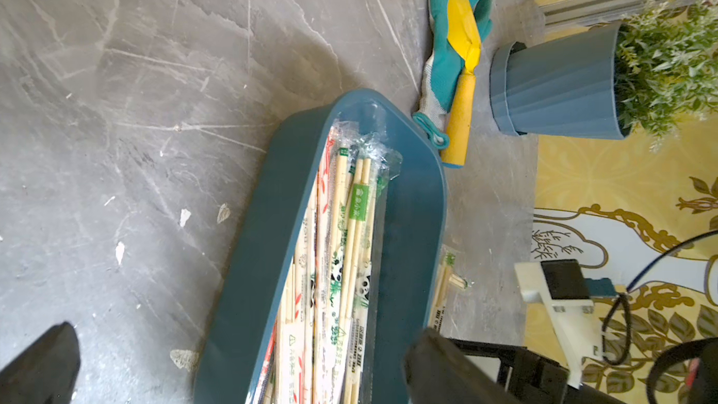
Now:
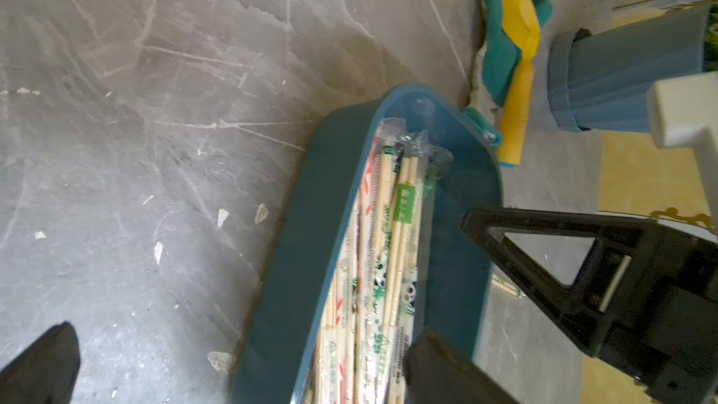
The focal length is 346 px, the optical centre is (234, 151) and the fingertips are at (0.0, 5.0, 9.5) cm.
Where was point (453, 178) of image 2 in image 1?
[404, 178]
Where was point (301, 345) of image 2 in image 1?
[258, 340]
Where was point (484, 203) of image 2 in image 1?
[432, 201]
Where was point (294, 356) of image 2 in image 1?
[251, 351]
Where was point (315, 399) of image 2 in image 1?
[276, 391]
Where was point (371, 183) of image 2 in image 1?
[327, 183]
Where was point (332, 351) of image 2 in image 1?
[292, 344]
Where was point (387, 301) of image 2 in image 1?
[343, 294]
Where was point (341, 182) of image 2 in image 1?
[297, 183]
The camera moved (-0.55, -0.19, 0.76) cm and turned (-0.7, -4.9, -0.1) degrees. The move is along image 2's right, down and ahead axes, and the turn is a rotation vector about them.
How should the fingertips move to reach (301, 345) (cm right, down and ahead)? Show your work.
Same point in image 1: (258, 340)
Lens distortion: small
Without the rotation = (258, 340) rotated by (0.7, 4.9, 0.1) degrees = (287, 336)
Parallax in x = 287 - 301 = -14 px
Pixels from centre = 287 - 234 = 53 px
Depth = (focal length * move right - pixels from centre * move ahead) / parallax = (346 * (-0.55) - 53 * 0.76) / (-14) = (-190.3 - 40.28) / (-14) = -230.58 / (-14) = 16.5 cm
Right of the camera: about 3.2 cm
Down from the camera: about 8.7 cm
From the fingertips = (right, down, depth) - fingertips = (3.2, 8.7, 16.5) - (0.0, 5.0, 9.5) = (3.2, 3.7, 7.0) cm
Between the fingers? no
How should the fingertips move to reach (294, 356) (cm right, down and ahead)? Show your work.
Same point in image 1: (251, 351)
Lens distortion: small
Without the rotation = (251, 351) rotated by (0.7, 4.9, 0.1) degrees = (280, 347)
Parallax in x = 280 - 294 = -14 px
Pixels from centre = 280 - 234 = 46 px
Depth = (focal length * move right - pixels from centre * move ahead) / parallax = (346 * (-0.55) - 46 * 0.76) / (-14) = (-190.3 - 34.96) / (-14) = -225.26 / (-14) = 16.1 cm
Right of the camera: about 2.8 cm
Down from the camera: about 8.9 cm
From the fingertips = (right, down, depth) - fingertips = (2.8, 8.9, 16.1) - (0.0, 5.0, 9.5) = (2.8, 3.9, 6.6) cm
Between the fingers? no
